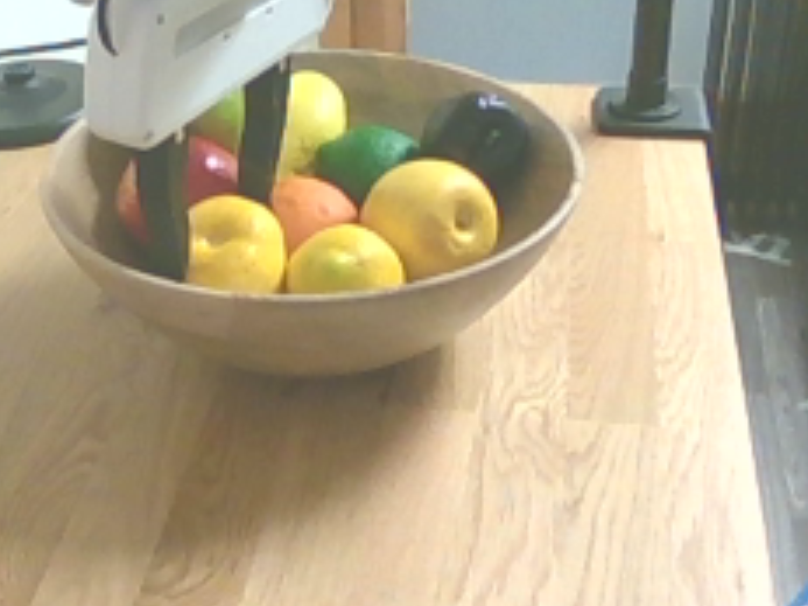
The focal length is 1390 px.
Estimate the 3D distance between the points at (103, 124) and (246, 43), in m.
0.101
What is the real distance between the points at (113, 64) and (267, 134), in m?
0.165
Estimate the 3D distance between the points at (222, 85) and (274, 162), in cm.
10.6
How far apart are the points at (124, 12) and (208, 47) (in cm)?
6.2
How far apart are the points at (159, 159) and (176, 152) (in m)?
0.011
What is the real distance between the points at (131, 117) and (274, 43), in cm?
12.8
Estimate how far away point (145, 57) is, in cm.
63.3
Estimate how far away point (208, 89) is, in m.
0.691
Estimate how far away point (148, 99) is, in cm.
64.4
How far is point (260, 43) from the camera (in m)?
0.728
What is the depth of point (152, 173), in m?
0.709
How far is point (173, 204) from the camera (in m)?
0.714
